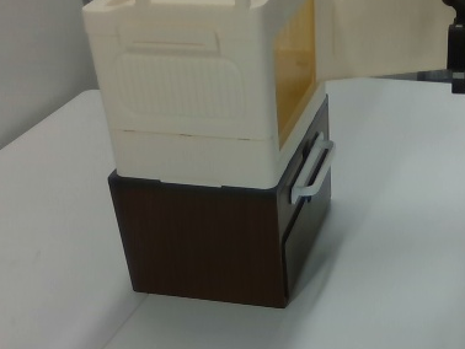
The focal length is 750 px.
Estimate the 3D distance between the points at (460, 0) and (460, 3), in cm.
0.3
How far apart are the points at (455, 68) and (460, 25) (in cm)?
5.6
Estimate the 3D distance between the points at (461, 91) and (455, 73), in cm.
2.9
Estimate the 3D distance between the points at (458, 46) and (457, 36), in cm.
1.3
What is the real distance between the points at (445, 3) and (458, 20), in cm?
3.0
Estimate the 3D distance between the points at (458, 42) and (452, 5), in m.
0.053
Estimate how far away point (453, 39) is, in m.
1.005
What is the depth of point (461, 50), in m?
1.009
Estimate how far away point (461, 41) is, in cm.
100.1
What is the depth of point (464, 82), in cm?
105.8
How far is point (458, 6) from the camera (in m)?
1.008
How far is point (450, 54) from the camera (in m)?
1.017
